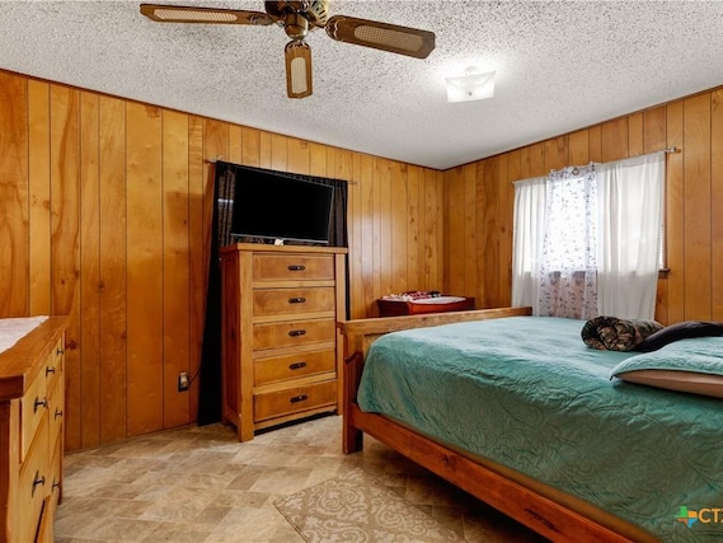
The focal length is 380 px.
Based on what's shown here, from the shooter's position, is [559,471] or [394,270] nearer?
[559,471]

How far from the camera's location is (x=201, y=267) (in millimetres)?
2873

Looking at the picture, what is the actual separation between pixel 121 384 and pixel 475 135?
327 centimetres

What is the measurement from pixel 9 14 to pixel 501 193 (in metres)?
3.54

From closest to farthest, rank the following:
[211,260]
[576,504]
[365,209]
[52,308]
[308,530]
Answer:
1. [576,504]
2. [308,530]
3. [52,308]
4. [211,260]
5. [365,209]

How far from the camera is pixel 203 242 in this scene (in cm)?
288

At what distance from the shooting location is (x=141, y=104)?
265cm

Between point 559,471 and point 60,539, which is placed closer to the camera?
point 559,471

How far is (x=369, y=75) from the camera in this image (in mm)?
2248

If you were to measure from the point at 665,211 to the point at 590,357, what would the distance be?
1.71 m

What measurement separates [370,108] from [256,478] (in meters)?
2.44

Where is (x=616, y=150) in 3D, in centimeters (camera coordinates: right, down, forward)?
(194, -92, 279)

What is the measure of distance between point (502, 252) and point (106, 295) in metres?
3.27

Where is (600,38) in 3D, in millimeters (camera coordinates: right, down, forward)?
(1192, -1157, 1834)

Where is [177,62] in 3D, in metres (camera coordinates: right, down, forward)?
(-1.01, -1.15, 2.14)

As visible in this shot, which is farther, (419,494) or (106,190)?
(106,190)

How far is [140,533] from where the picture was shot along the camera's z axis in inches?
64.3

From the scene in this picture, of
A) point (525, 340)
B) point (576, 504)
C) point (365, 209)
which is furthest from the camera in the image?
point (365, 209)

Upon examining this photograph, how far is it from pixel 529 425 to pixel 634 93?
2.35m

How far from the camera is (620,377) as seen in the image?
116 centimetres

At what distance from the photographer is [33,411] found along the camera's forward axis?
1.09 metres

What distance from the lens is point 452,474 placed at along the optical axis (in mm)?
1595

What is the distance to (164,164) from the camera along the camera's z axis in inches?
108
